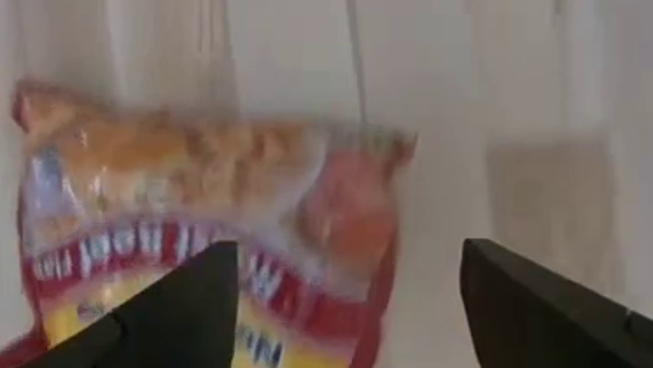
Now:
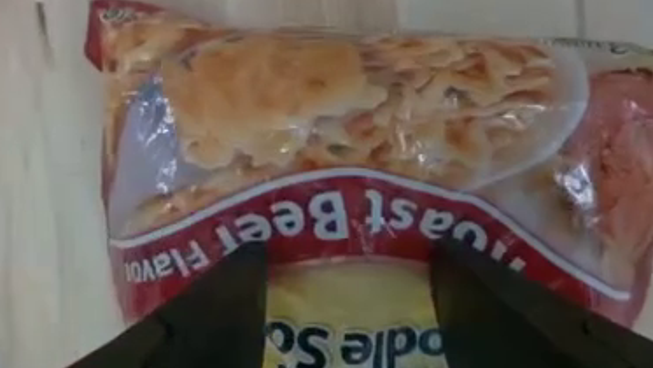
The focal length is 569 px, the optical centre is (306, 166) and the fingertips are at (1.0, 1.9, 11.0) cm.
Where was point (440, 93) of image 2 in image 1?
[231, 164]
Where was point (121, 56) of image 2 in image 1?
[33, 124]
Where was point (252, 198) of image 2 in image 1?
[104, 225]
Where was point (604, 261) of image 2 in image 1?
[328, 271]
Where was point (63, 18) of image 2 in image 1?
out of view
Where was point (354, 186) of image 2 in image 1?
[170, 219]
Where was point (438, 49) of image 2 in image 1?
[237, 135]
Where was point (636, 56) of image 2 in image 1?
[359, 142]
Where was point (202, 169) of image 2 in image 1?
[77, 205]
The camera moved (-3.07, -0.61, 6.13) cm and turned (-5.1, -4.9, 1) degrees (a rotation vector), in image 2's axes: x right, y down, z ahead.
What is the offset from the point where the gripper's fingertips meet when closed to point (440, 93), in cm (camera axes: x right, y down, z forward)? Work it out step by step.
In image 1: (231, 164)
Lens distortion: small
Without the rotation = (231, 164) rotated by (5.1, 4.9, -1) degrees = (279, 114)
Shift in x = 279 - 440 = -161 px
Pixels from centre = 279 - 306 = -27 px
Depth = (focal length * move right - pixels from centre * move ahead) / shift = (569 * (-3.07) - (-27) * 6.13) / (-161) = (-1746.83 - (-165.51)) / (-161) = -1581.32 / (-161) = 9.8 cm
Right of the camera = (x - centre x) * depth / focal length = (440 - 306) * 9.8 / 569 = 2.3 cm
Down from the camera = (y - centre y) * depth / focal length = (93 - 166) * 9.8 / 569 = -1.3 cm
Offset = (right, down, depth) - fingertips = (2.3, -1.3, 9.8) - (1.0, 1.9, 11.0) = (1.3, -3.2, -1.2) cm
Between the fingers? no
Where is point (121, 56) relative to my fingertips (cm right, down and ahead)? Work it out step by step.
In image 1: (33, 124)
Lens distortion: small, but the point shifts too little to triangulate reliably
Estimated depth: about 11.4 cm
Right of the camera = (x - centre x) * depth / focal length = (121 - 306) * 11.4 / 569 = -3.7 cm
Down from the camera = (y - centre y) * depth / focal length = (56 - 166) * 11.4 / 569 = -2.2 cm
Offset = (right, down, depth) - fingertips = (-3.7, -2.2, 11.4) - (1.0, 1.9, 11.0) = (-4.7, -4.1, 0.4) cm
Between the fingers? no
